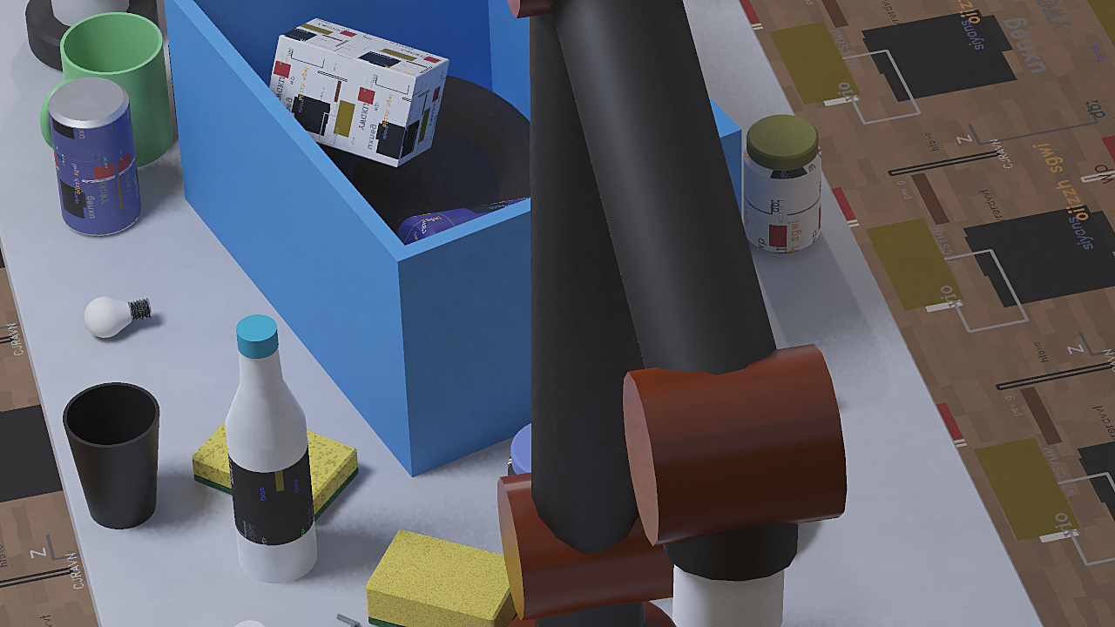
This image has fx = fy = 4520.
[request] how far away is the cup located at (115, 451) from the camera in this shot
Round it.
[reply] Approx. 11 feet
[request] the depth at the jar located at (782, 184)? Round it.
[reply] Approx. 12 feet
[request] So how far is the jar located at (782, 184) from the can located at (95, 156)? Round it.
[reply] Approx. 2 feet
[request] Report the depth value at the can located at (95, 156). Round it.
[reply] Approx. 12 feet
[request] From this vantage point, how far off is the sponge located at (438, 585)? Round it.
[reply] Approx. 11 feet
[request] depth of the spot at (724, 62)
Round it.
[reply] Approx. 13 feet
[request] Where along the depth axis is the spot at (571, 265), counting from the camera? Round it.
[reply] Approx. 10 feet
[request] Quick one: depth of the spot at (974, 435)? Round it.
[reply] Approx. 16 feet
